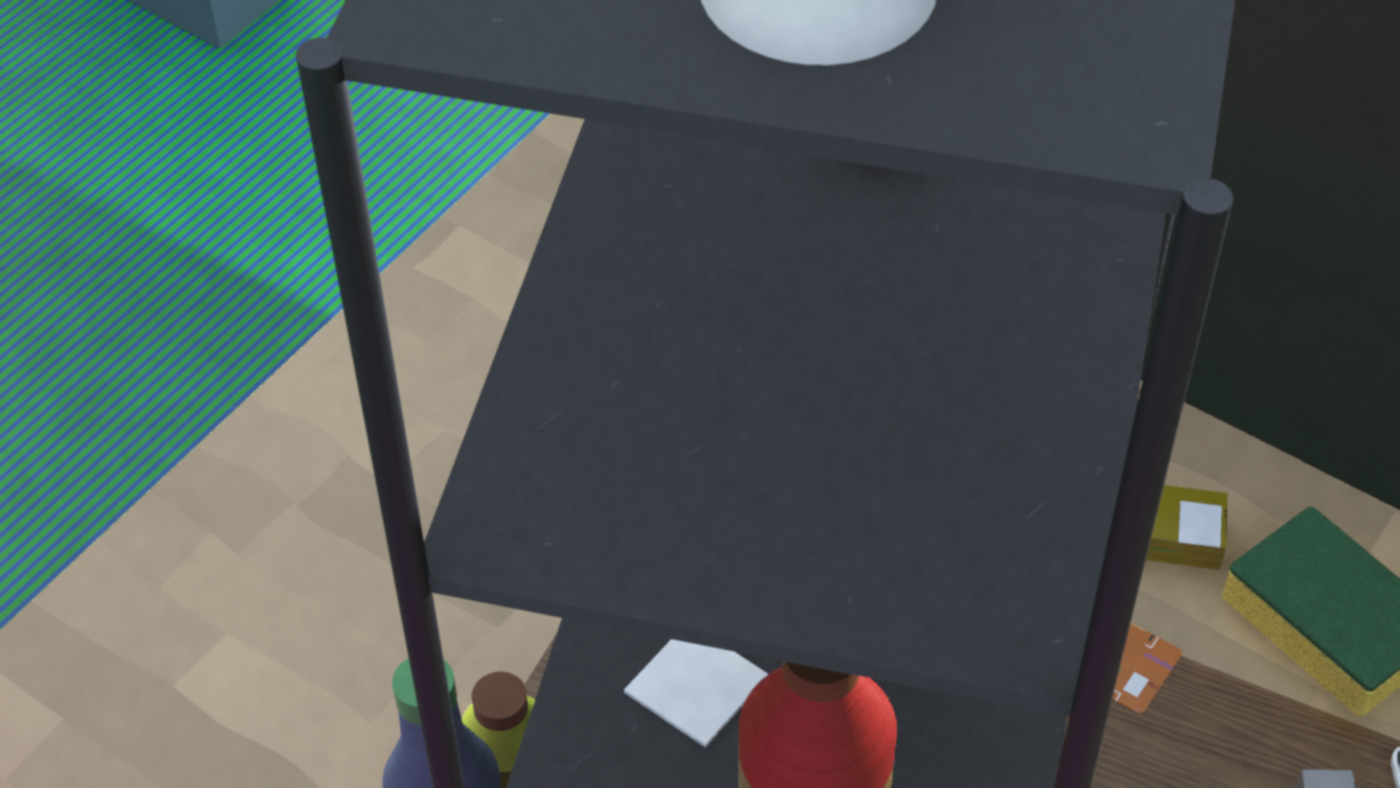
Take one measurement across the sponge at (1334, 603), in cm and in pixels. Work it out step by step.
True size ≈ 7.9 cm
Edges: (1289, 655), (1374, 558)
Size in pixels = sqrt((1374 - 1289)^2 + (655 - 558)^2) = 129 px
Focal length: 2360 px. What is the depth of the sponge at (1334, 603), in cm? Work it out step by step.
Depth = focal length * true size / size in pixels = 2360 * 7.9 / 129 = 144.5 cm
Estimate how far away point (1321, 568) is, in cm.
141.8
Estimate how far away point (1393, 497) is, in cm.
169.4
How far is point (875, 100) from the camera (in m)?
0.64
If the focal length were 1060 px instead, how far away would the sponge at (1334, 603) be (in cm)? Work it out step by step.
Depth = focal length * true size / size in pixels = 1060 * 7.9 / 129 = 64.9 cm
